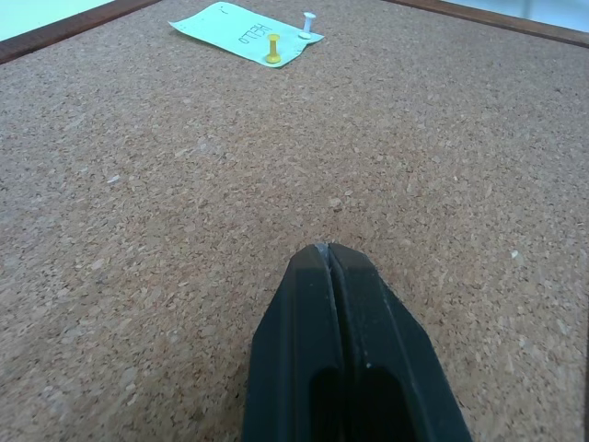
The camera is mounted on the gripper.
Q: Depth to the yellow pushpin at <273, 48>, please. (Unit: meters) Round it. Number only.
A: 0.19
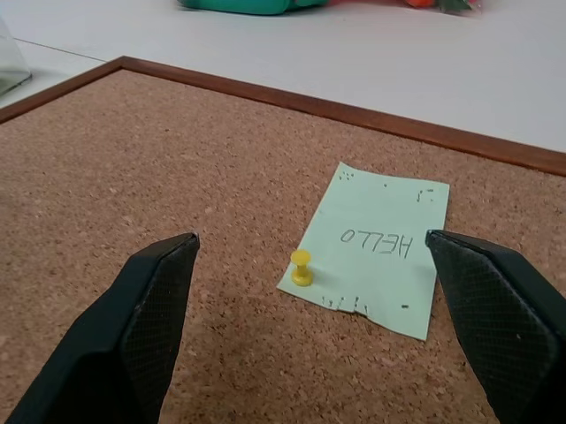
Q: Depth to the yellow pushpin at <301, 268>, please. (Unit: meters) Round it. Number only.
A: 0.12
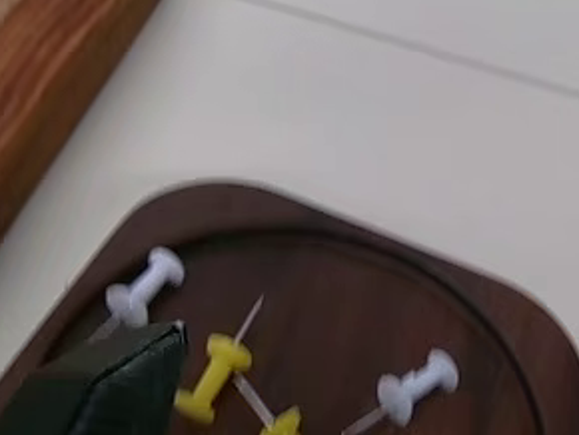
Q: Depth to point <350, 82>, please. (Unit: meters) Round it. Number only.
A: 0.21
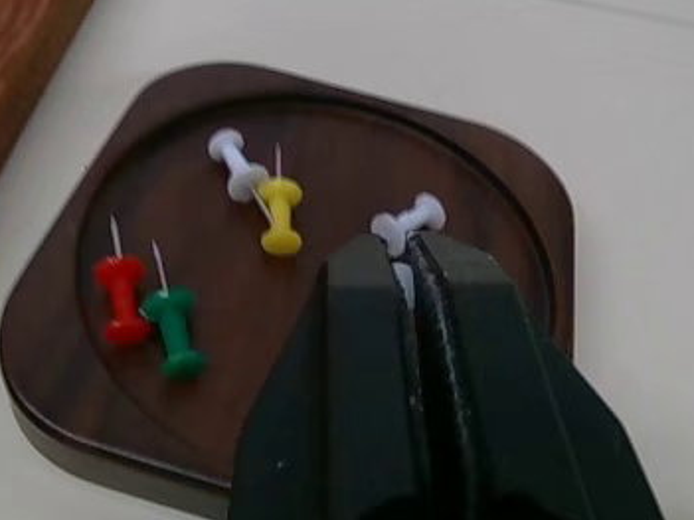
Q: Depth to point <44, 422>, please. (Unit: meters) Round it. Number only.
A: 0.12
